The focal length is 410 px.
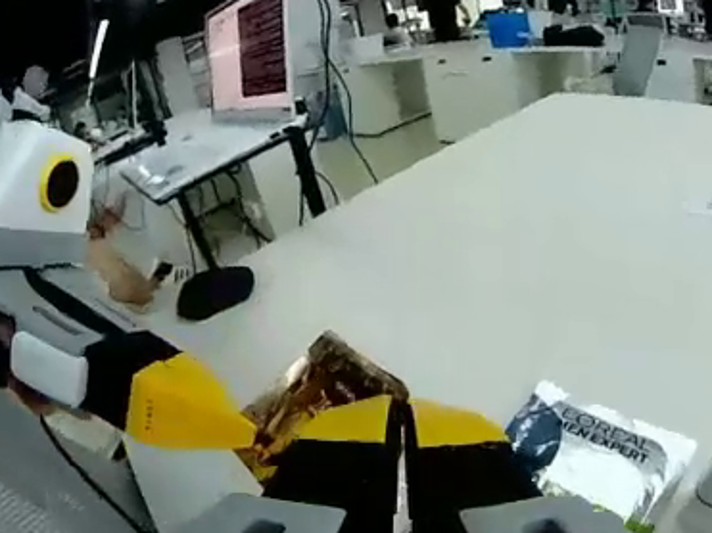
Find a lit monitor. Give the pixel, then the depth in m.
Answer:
(252, 48), 0.613 m

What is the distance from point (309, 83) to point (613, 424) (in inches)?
163.93

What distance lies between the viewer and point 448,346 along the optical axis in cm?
31.8

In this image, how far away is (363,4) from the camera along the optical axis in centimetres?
447.6

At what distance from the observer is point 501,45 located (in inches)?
91.90

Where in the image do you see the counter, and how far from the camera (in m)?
(563, 240), 0.392 m

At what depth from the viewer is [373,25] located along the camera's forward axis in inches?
178.56

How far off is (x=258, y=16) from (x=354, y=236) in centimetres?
41.4

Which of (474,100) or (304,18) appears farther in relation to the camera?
(304,18)

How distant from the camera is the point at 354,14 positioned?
4.465 m

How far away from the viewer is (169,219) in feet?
5.620

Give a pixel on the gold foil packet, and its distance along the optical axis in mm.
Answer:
[311, 392], 147 mm

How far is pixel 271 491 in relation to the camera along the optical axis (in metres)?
0.069

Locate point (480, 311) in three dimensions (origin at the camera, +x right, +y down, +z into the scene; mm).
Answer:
(107, 41, 341)

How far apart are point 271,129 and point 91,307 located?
48.2 cm

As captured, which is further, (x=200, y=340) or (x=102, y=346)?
(x=200, y=340)

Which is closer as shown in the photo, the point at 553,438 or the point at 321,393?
the point at 321,393

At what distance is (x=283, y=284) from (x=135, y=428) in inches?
13.50

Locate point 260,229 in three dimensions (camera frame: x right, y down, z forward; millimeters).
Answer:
(-570, -212, 2352)

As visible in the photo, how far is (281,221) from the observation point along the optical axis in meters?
2.268
